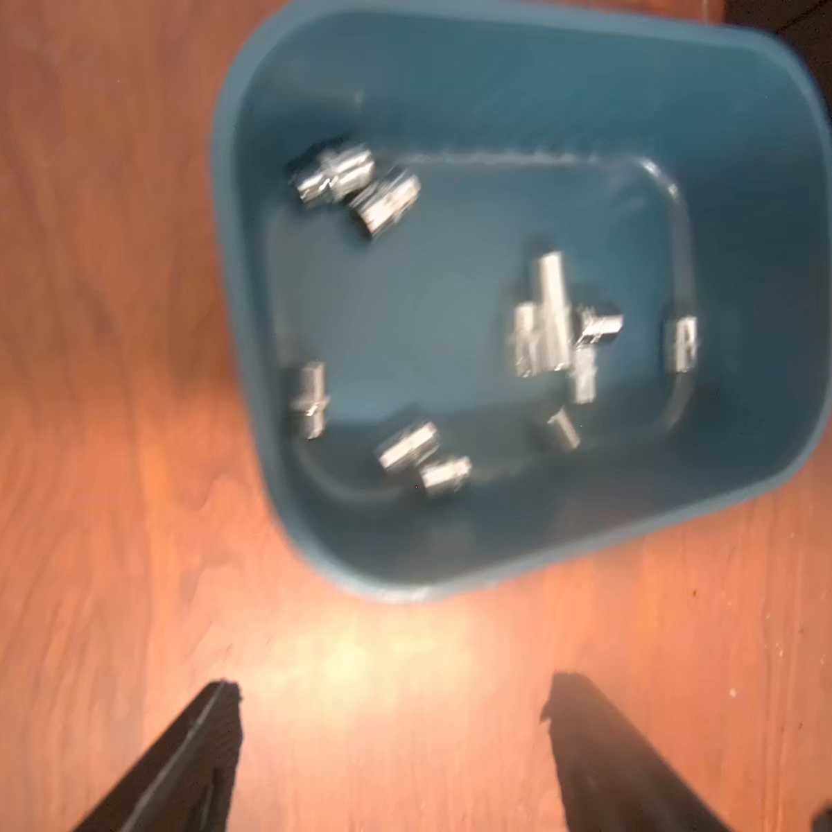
- I'm teleoperating. How do I nudge the gripper in its own frame to get to the short socket at pixel (384,200)? (in meters)
= left: 0.007, up: 0.078, forward: 0.143
